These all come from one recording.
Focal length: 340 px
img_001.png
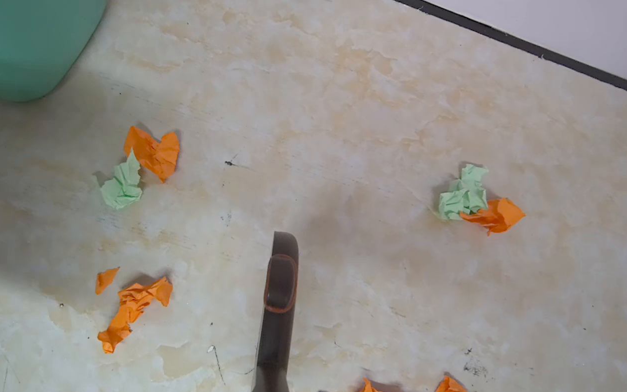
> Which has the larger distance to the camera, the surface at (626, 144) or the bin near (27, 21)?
the surface at (626, 144)
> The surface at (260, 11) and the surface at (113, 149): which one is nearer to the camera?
the surface at (113, 149)
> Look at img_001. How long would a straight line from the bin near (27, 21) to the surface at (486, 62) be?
approximately 52.8cm
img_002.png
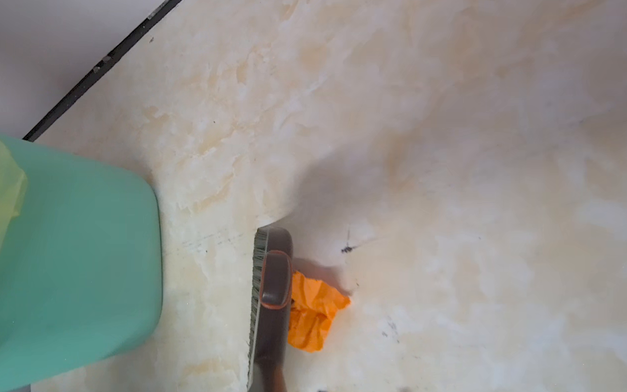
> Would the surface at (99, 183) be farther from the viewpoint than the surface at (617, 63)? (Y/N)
Y
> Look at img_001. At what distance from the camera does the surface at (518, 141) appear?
approximately 46.9cm
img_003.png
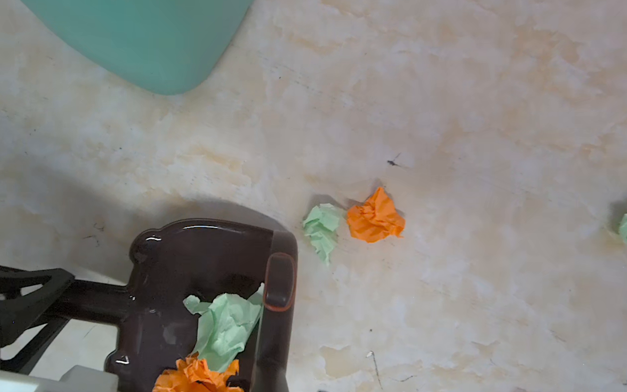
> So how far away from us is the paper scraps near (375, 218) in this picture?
approximately 33.8cm
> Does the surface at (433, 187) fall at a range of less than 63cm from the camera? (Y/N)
Y
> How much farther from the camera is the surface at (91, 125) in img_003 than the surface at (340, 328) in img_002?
7.0cm
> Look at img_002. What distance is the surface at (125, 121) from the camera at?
approximately 39.3cm
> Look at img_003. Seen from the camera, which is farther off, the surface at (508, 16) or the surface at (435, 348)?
the surface at (508, 16)
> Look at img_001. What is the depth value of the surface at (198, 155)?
approximately 35.8cm
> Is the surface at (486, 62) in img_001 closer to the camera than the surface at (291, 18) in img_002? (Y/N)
N
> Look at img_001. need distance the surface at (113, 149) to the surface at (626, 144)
approximately 64.8cm
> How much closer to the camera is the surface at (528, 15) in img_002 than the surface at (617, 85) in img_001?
33.3cm
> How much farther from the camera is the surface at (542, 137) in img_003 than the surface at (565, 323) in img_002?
20.5cm
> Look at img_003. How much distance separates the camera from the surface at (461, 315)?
approximately 35.0cm
